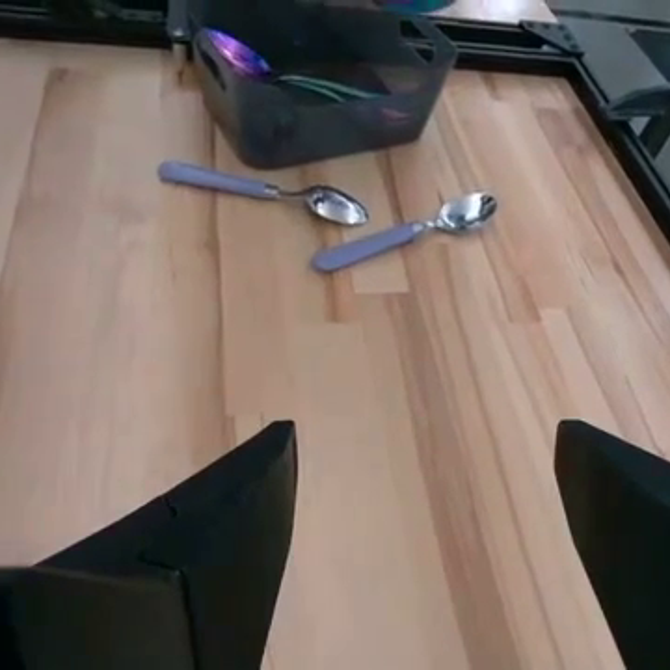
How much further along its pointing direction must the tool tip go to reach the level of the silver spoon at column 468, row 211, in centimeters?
Close to 41.5 cm.
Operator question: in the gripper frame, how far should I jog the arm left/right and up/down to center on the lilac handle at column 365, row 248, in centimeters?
The gripper should go 2.3 cm to the left and 4.2 cm down.
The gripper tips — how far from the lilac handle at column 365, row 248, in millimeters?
The gap is 363 mm.
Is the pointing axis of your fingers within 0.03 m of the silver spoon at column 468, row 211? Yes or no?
No
